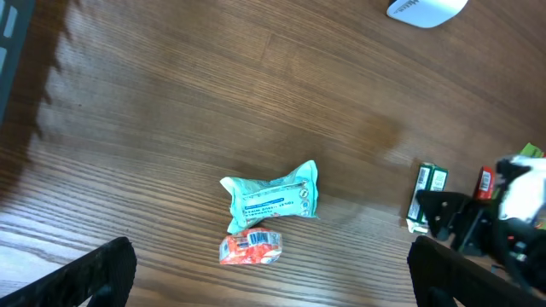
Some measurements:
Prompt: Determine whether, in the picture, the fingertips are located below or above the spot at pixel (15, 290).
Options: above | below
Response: above

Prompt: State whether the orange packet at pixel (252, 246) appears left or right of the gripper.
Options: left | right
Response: left

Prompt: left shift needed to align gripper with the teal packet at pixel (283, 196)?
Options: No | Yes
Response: No

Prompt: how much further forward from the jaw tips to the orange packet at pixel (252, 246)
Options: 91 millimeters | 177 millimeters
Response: 177 millimeters

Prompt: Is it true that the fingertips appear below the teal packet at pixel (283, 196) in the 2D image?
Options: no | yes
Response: yes

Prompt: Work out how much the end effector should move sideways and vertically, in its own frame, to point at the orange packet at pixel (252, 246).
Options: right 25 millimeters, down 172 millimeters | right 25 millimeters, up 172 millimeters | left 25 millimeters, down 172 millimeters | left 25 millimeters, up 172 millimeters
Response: left 25 millimeters, down 172 millimeters

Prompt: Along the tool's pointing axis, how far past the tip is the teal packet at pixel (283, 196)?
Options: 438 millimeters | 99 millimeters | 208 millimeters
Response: 208 millimeters

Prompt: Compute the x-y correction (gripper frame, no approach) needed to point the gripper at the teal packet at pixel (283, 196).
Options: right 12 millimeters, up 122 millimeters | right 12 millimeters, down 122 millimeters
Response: right 12 millimeters, down 122 millimeters

